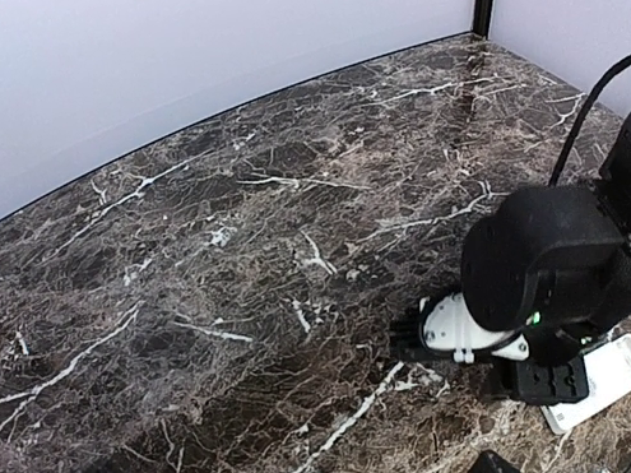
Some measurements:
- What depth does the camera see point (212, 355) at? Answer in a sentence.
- The distance between the lens and point (212, 355) is 39.7 centimetres.
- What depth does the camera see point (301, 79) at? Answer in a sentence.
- The distance between the lens and point (301, 79) is 74.9 centimetres.
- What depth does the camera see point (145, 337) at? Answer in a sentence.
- The distance between the lens and point (145, 337) is 41.2 centimetres.
